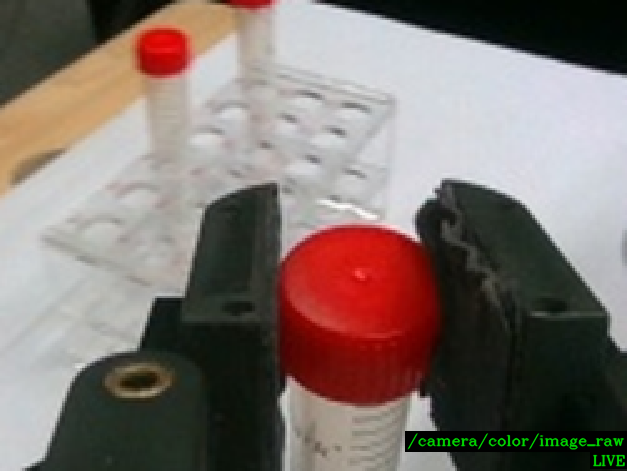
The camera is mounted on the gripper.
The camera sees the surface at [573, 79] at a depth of 53.0 cm.
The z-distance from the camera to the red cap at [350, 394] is 8.5 cm.
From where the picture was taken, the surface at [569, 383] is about 7.4 cm away.
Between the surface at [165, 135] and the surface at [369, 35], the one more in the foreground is the surface at [165, 135].
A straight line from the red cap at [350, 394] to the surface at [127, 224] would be 23.6 cm long.
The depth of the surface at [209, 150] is 34.6 cm.
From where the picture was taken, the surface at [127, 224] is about 30.7 cm away.
